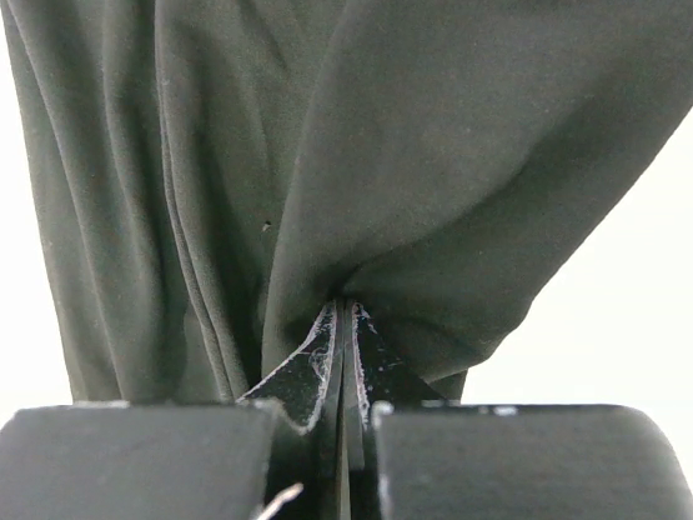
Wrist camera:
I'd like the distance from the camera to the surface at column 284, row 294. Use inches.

5.9 in.

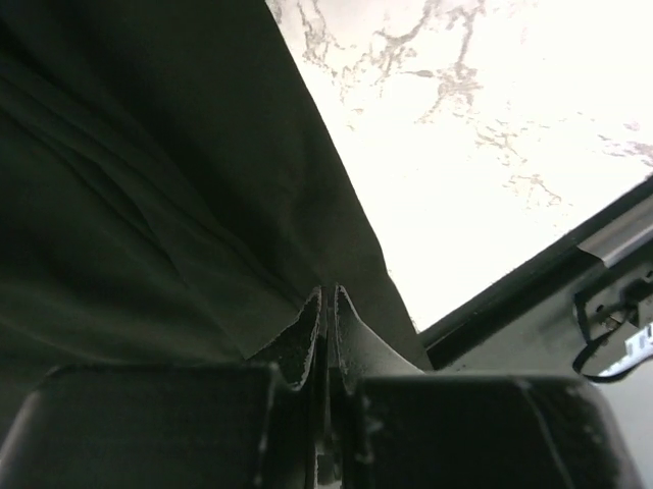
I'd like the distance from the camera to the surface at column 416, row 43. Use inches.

6.1 in.

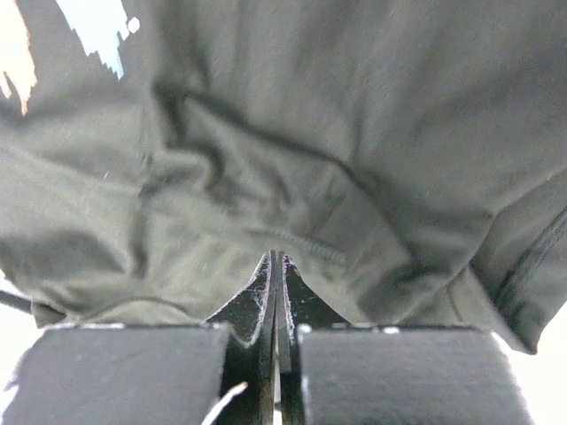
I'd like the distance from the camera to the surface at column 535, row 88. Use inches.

4.6 in.

